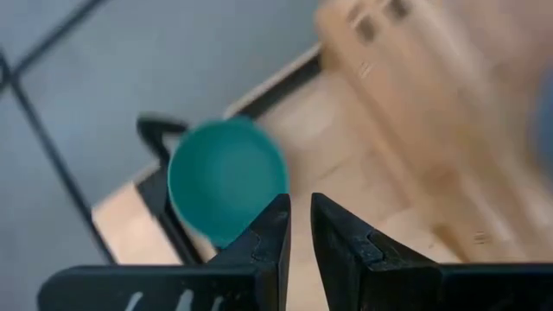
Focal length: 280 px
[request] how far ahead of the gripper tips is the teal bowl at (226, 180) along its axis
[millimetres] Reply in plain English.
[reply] Looking down the gripper's axis, the fingertips are behind the teal bowl at (226, 180) by 256mm.
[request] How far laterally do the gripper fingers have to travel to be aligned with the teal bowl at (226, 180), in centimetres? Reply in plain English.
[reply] The lateral move that lines the hand up with the teal bowl at (226, 180) is 8.3cm to the left.
